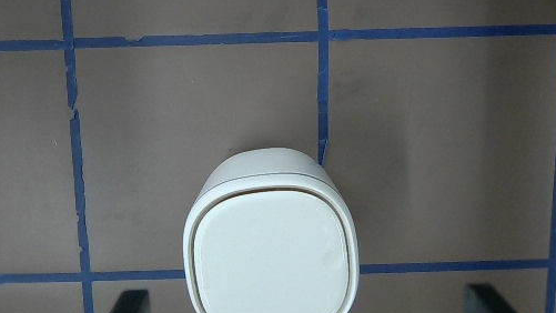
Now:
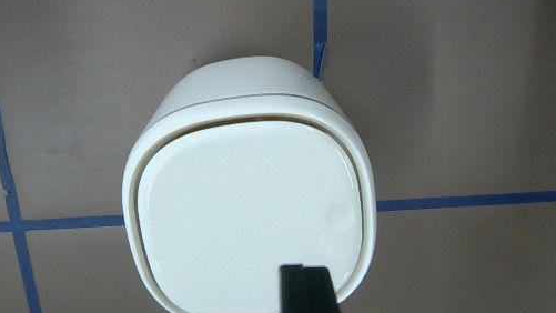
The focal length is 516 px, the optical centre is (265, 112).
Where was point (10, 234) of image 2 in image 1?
[80, 284]
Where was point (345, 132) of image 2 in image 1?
[337, 201]
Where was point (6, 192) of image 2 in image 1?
[81, 249]
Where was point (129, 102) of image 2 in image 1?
[179, 180]
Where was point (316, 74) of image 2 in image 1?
[320, 162]
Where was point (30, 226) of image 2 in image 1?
[96, 278]
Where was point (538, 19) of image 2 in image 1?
[486, 124]
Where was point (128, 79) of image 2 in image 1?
[180, 162]
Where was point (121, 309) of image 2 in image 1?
out of view
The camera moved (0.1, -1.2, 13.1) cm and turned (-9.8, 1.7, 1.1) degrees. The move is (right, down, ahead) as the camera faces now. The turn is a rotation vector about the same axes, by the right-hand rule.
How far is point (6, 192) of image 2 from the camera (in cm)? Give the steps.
Match in image 1: (81, 249)
Lens distortion: small
Without the rotation = (81, 249) rotated by (9.8, -1.7, -1.1) degrees = (71, 162)
Disparity in x = 71 - 6 = 65 px
Pixels from centre = 71 - 265 = -194 px
Depth = (focal length * move right - pixels from centre * move ahead) / disparity = (516 * 0.1 - (-194) * 13.1) / 65 = (51.6 - (-2541.4)) / 65 = 2593 / 65 = 39.9 cm
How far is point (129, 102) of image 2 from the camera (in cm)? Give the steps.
Match in image 1: (179, 180)
Lens distortion: small
Without the rotation = (179, 180) rotated by (9.8, -1.7, -1.1) degrees = (164, 93)
Disparity in x = 164 - 129 = 35 px
Pixels from centre = 164 - 265 = -101 px
Depth = (focal length * move right - pixels from centre * move ahead) / disparity = (516 * 0.1 - (-101) * 13.1) / 35 = (51.6 - (-1323.1)) / 35 = 1374.7 / 35 = 39.3 cm
